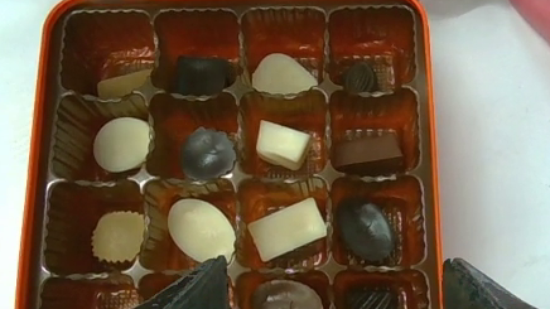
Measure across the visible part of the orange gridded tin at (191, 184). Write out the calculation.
Physical size ~ 18.1 cm
Endpoints: (28, 184), (435, 184)
Size in the image = 435 - 28 = 407 px
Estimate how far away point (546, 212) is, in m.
0.298
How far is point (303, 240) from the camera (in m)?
0.272
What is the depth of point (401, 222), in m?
0.276
